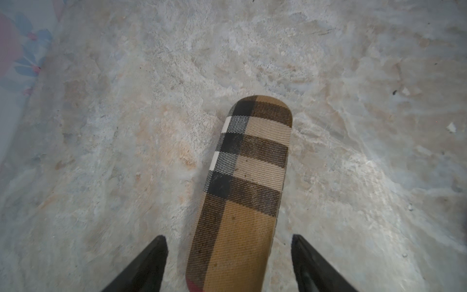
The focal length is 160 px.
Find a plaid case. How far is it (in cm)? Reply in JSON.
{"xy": [234, 233], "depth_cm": 11.4}
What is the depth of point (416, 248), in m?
0.12
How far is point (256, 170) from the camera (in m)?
0.12
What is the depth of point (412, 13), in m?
0.17
